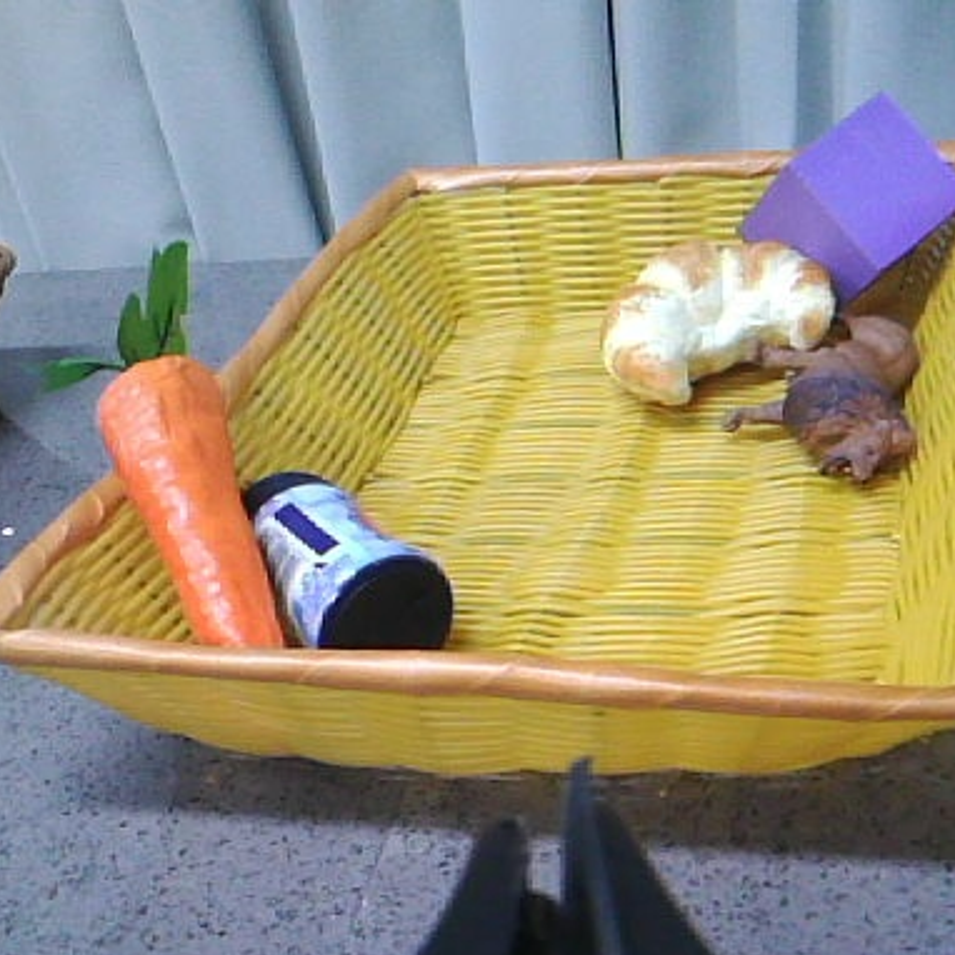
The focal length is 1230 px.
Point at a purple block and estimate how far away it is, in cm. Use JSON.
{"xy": [871, 188], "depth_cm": 50.4}
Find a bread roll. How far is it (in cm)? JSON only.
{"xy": [716, 313], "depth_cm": 51.1}
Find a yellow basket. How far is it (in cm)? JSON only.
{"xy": [493, 681], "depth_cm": 29.2}
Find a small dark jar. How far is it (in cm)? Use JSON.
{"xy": [348, 566], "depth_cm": 36.2}
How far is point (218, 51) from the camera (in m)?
0.72
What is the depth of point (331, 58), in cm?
72.5
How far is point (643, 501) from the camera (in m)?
0.47
